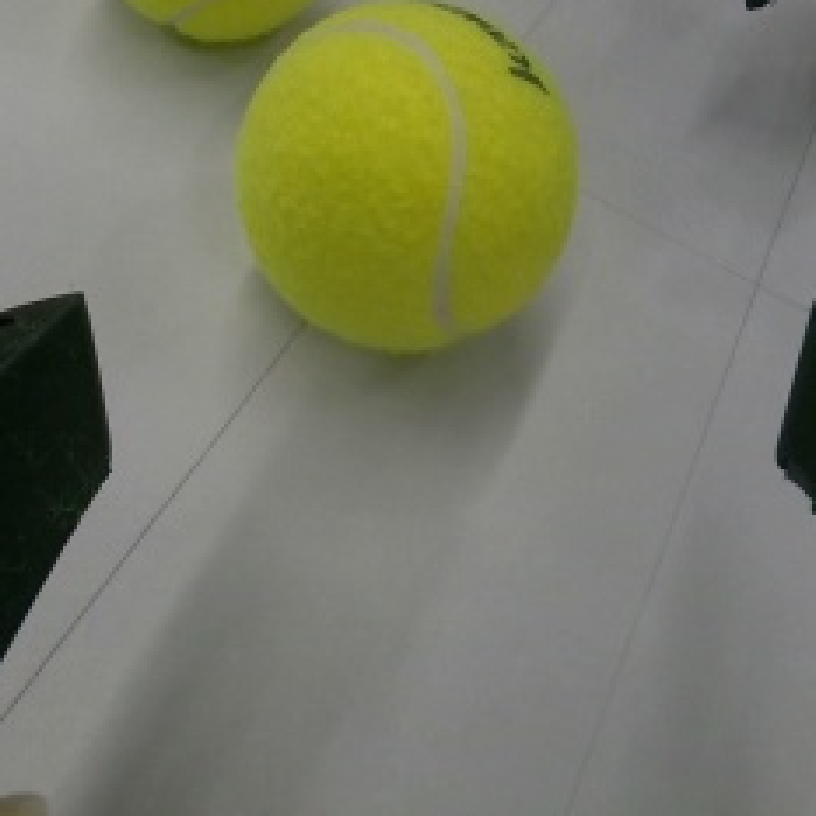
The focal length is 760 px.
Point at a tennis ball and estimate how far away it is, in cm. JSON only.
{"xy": [408, 134], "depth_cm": 12.0}
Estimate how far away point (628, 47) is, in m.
0.244
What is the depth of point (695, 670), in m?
0.150
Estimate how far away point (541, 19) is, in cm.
24.3
